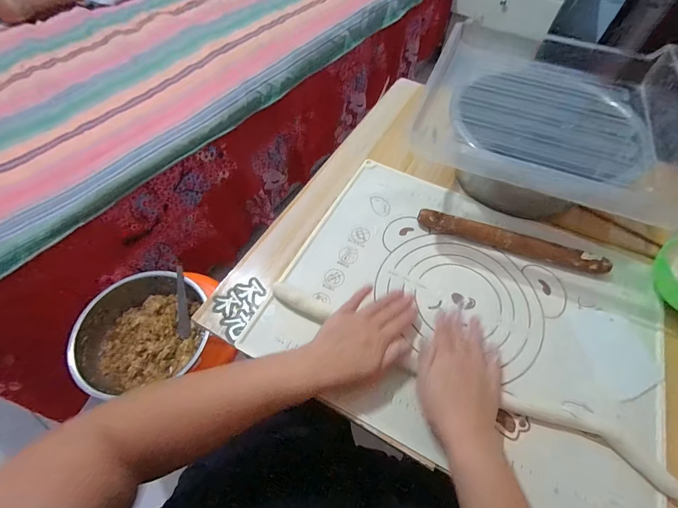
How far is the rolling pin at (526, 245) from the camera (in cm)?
50.5
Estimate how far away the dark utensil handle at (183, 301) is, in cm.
63.9
